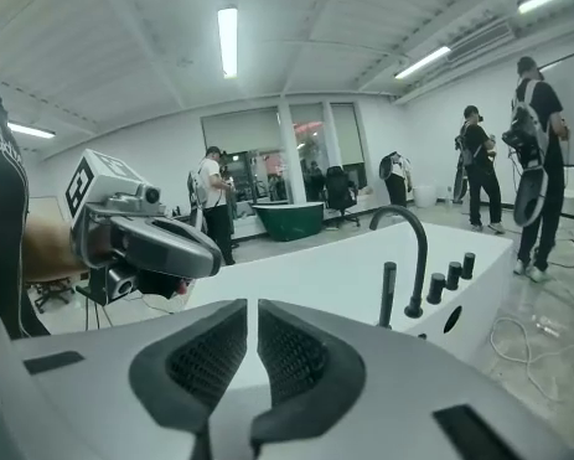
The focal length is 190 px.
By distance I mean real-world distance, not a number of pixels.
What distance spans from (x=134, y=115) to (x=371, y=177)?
492.6cm

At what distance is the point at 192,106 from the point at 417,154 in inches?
198.62

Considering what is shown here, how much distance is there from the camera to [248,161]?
331.8 cm

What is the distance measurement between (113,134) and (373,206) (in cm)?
563.0

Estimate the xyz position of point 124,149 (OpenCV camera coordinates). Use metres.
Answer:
(-2.963, -1.435, 2.451)

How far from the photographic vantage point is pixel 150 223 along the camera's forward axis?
14.1 centimetres

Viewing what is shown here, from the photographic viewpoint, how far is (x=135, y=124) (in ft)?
7.907

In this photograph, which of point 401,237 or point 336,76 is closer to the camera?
point 401,237

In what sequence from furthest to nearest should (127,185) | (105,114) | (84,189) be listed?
(105,114) > (127,185) > (84,189)

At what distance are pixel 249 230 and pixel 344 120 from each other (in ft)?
10.063

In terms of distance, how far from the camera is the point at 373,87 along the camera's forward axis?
323.5 centimetres

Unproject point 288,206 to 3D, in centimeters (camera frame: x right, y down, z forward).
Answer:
(2.4, -38.5, 307.0)

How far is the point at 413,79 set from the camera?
3036 mm

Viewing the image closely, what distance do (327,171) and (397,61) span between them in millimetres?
2338

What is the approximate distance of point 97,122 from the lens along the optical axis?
6.299 feet

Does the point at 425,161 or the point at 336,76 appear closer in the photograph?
the point at 336,76

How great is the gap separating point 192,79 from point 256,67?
3.195 ft

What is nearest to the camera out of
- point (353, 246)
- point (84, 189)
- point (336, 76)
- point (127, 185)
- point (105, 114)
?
point (84, 189)

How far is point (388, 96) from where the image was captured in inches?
143.22

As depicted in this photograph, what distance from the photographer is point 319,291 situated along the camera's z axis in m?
0.676

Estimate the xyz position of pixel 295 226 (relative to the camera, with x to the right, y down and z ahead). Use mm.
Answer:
(145, -59, 3103)

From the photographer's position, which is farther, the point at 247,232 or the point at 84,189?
the point at 247,232

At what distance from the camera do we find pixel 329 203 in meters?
3.653
